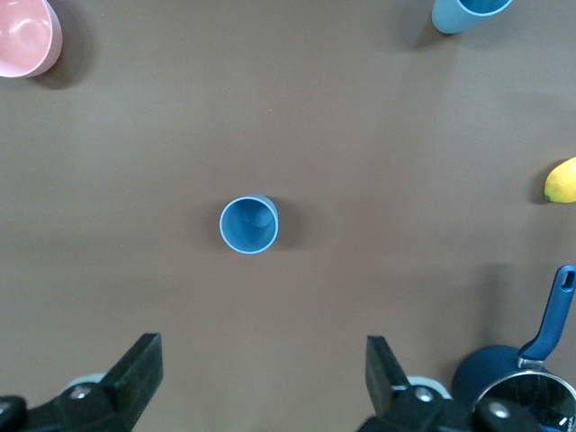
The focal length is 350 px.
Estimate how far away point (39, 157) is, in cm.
56.7
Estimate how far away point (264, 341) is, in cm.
61.5
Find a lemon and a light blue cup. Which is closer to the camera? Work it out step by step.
Lemon: pixel (561, 182), depth ≈ 50.8 cm
Light blue cup: pixel (248, 220), depth ≈ 57.2 cm
Depths: 50.8 < 57.2
Answer: lemon
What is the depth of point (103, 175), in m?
0.569
